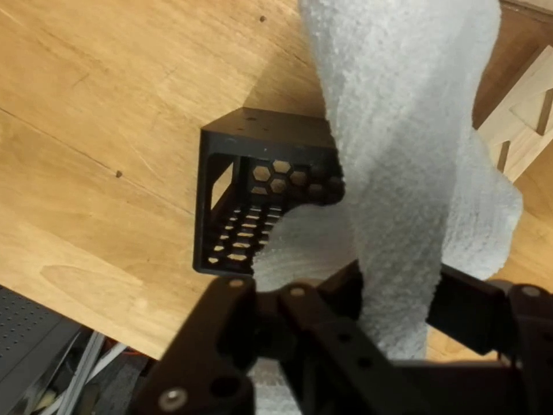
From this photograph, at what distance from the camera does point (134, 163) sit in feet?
1.182

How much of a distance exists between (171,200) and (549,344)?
318mm

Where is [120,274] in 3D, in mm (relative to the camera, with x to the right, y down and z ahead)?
(-139, 60, 392)

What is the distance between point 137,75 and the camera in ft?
1.111

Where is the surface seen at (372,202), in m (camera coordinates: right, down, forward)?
(0.030, -0.002, 0.130)

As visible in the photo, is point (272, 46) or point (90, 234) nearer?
point (272, 46)

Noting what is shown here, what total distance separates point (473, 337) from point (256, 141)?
0.136m

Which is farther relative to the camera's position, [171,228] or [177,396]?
[171,228]

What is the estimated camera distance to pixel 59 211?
379mm

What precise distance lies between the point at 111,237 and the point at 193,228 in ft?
0.239

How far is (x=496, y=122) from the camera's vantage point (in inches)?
12.31

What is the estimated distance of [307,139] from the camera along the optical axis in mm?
237

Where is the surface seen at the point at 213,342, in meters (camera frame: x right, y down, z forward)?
(-0.015, 0.031, 0.100)

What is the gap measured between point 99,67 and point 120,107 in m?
0.032

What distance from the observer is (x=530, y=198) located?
340 millimetres

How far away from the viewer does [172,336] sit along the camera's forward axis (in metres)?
0.104

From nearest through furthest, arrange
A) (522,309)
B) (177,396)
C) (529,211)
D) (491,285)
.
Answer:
(177,396) < (522,309) < (491,285) < (529,211)

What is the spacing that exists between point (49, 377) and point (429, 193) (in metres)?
1.495

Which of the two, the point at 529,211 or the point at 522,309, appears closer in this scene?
the point at 522,309

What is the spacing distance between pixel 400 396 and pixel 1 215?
1.331ft

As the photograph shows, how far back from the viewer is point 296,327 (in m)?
0.102

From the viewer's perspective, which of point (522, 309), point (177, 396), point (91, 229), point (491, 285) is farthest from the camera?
point (91, 229)

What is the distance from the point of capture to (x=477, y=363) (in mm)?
94
